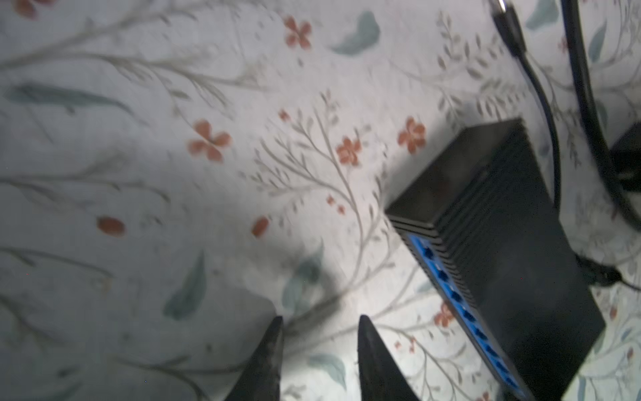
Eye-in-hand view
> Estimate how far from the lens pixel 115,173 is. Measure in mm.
77 millimeters
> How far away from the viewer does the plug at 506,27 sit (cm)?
12.4 centimeters
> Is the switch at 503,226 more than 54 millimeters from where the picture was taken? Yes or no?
yes
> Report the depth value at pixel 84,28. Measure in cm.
7.1 centimeters
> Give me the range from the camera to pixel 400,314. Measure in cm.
11.9 centimeters
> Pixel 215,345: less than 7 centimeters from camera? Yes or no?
no
